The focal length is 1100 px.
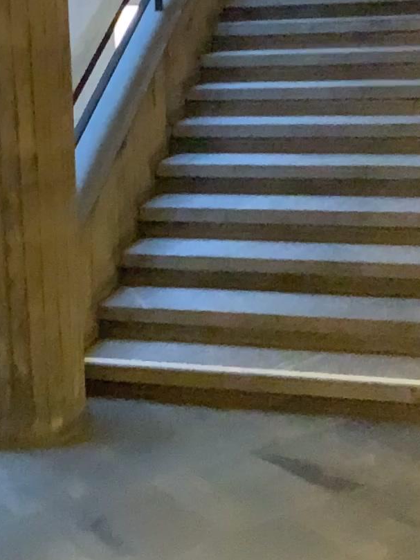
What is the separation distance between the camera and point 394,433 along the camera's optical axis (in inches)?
159

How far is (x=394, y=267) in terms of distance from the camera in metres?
4.70

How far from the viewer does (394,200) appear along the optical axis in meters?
5.07

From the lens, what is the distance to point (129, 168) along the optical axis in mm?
4954

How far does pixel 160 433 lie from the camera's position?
4.07m

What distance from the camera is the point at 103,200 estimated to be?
475 cm

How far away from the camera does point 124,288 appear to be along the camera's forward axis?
486 cm

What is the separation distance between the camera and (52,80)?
3.72 meters

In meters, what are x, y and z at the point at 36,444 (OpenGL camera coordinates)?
(-0.62, -0.59, -3.92)

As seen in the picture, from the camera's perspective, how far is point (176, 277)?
485cm
